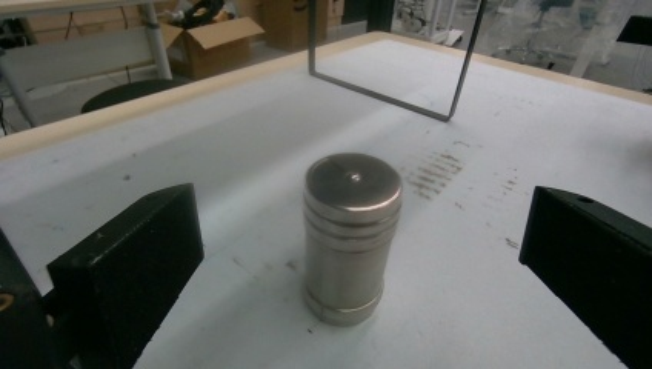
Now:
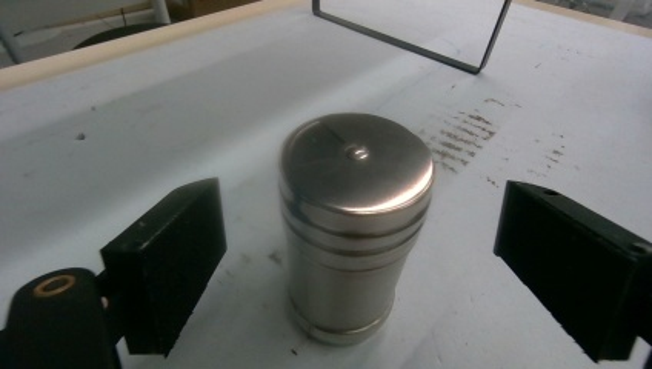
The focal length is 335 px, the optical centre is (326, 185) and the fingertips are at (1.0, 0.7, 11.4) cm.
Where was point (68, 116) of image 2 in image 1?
[114, 161]
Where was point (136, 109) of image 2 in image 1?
[169, 155]
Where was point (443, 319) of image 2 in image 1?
[422, 305]
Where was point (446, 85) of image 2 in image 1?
[422, 131]
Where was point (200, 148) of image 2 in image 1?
[225, 185]
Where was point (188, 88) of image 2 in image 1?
[210, 137]
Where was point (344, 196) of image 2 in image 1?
[346, 201]
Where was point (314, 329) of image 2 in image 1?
[325, 310]
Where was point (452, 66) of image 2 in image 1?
[427, 116]
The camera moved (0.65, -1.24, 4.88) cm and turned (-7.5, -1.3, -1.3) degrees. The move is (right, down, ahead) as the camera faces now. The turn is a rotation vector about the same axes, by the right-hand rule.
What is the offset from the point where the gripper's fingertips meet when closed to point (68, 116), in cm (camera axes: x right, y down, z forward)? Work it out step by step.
Match in image 1: (114, 161)
Lens distortion: small
Without the rotation = (114, 161) rotated by (7.5, 1.3, 1.3) degrees = (122, 112)
Shift in x = 122 - 68 = 54 px
Pixels from centre = 122 - 326 = -204 px
Depth = (focal length * move right - pixels from centre * move ahead) / shift = (335 * 0.65 - (-204) * 4.88) / 54 = (217.75 - (-995.52)) / 54 = 1213.27 / 54 = 22.5 cm
Right of the camera ~ -17.6 cm
Down from the camera ~ -4.7 cm
Offset = (right, down, depth) - fingertips = (-17.6, -4.7, 22.5) - (1.0, 0.7, 11.4) = (-18.6, -5.4, 11.1) cm
Would closing now pinch that exact spot? no
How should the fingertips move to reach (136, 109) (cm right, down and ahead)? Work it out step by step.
Match in image 1: (169, 155)
Lens distortion: small
Without the rotation = (169, 155) rotated by (7.5, 1.3, 1.3) degrees = (176, 107)
Shift in x = 176 - 136 = 40 px
Pixels from centre = 176 - 326 = -150 px
Depth = (focal length * move right - pixels from centre * move ahead) / shift = (335 * 0.65 - (-150) * 4.88) / 40 = (217.75 - (-732)) / 40 = 949.75 / 40 = 23.7 cm
Right of the camera ~ -13.6 cm
Down from the camera ~ -5.4 cm
Offset = (right, down, depth) - fingertips = (-13.6, -5.4, 23.7) - (1.0, 0.7, 11.4) = (-14.6, -6.1, 12.3) cm
Would closing now pinch that exact spot? no
